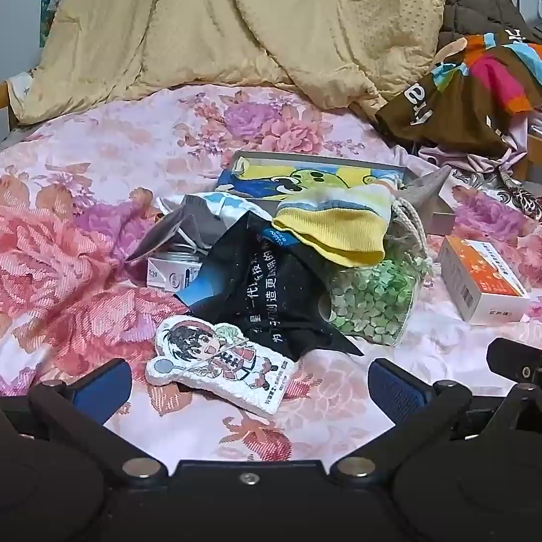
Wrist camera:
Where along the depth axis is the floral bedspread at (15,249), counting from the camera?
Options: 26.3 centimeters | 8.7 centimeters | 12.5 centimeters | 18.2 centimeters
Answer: 26.3 centimeters
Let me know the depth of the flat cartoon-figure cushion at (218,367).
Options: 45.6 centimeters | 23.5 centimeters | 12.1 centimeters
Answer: 23.5 centimeters
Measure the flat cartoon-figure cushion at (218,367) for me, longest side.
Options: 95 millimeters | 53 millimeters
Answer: 95 millimeters
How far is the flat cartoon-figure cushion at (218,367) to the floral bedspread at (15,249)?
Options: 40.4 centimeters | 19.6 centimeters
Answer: 19.6 centimeters
